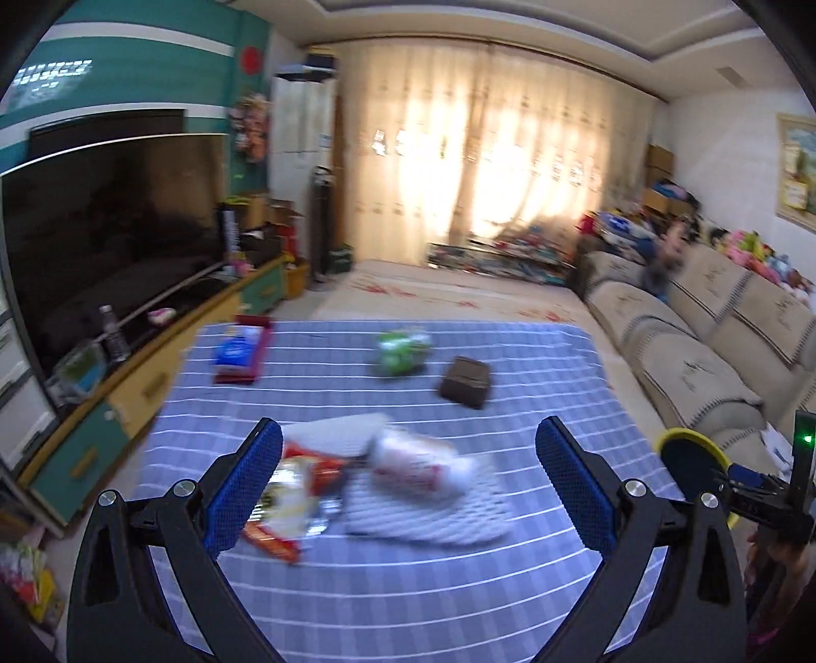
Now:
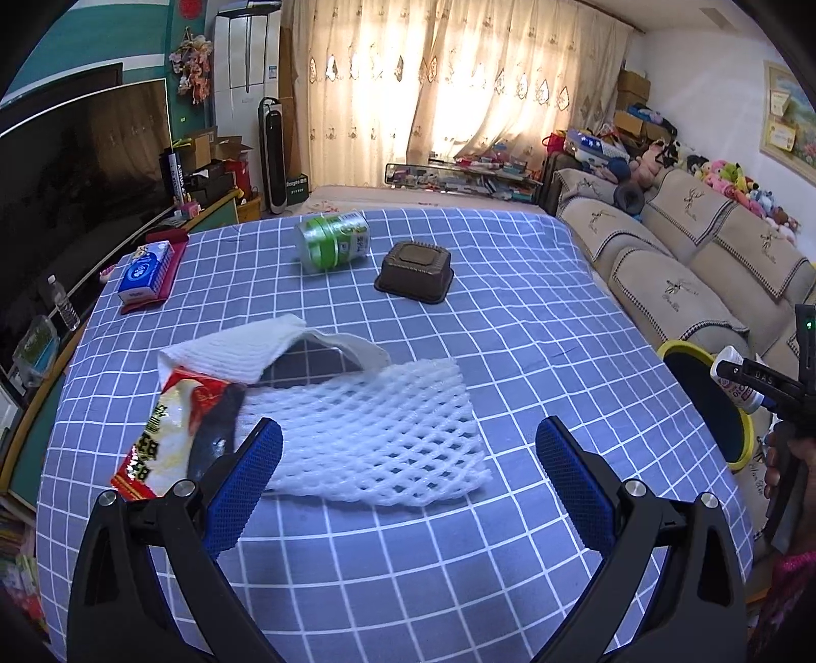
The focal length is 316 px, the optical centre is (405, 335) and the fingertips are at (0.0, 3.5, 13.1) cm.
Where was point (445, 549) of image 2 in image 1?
[480, 574]
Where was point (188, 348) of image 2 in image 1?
[299, 431]
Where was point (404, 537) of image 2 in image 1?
[454, 566]
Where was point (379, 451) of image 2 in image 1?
[439, 511]
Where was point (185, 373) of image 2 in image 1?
[302, 451]
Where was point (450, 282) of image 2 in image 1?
[491, 391]
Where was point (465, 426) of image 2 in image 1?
[498, 497]
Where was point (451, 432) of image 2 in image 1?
[488, 500]
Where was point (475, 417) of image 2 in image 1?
[505, 492]
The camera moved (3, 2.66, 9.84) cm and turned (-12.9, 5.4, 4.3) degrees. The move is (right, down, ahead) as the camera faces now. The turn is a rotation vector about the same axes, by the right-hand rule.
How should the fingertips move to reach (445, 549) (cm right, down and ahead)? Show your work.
Match in image 1: (480, 574)
Lens distortion: too large to triangulate
Depth ≈ 13.6 cm
Right of the camera ≈ 2.1 cm
Down from the camera ≈ 11.1 cm
Offset = (right, down, depth) - fingertips = (2.1, 11.1, 13.6) - (0.0, 3.5, 13.1) = (2.1, 7.6, 0.5) cm
If I closed now, would that point be between the fingertips? no
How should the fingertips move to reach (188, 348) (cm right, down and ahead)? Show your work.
Match in image 1: (299, 431)
Lens distortion: too large to triangulate
Depth ≈ 19.0 cm
Right of the camera ≈ -15.9 cm
Down from the camera ≈ 0.9 cm
Offset = (right, down, depth) - fingertips = (-15.9, 0.9, 19.0) - (0.0, 3.5, 13.1) = (-15.9, -2.6, 5.9) cm
If I closed now, would that point be between the fingertips? no
